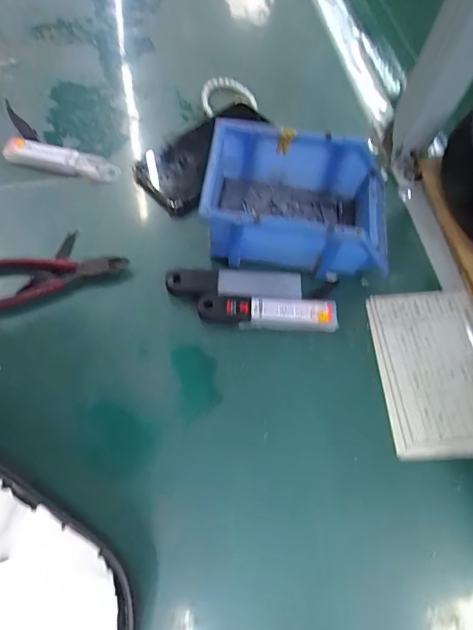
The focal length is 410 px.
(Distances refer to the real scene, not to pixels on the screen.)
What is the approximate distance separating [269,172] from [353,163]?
0.283ft

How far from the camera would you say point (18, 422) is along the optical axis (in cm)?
34.3

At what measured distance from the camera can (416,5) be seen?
547 mm

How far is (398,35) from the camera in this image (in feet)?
2.118

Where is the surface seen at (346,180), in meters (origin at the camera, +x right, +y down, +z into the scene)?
(0.116, -0.142, 0.437)

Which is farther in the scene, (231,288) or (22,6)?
(22,6)

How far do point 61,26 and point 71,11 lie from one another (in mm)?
35

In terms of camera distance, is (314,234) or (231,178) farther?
(231,178)

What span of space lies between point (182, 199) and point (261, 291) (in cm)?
13.9

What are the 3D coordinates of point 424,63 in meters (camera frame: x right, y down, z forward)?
(0.193, -0.259, 0.426)

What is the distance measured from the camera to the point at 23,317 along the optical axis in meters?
0.385

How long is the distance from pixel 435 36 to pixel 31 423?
51.2 cm

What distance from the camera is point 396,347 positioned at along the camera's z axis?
1.274ft

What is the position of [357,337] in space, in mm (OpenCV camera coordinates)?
(113, 21, 386)

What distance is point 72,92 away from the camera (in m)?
0.523

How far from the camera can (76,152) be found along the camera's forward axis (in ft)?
1.503

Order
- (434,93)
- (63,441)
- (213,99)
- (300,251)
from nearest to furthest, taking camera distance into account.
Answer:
(63,441), (300,251), (434,93), (213,99)

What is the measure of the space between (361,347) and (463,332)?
4.18 inches

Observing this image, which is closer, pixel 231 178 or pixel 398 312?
pixel 398 312

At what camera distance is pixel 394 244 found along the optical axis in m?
0.500

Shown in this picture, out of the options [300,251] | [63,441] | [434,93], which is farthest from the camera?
[434,93]

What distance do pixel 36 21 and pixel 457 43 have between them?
548 mm

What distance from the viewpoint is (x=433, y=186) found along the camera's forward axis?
1.556ft
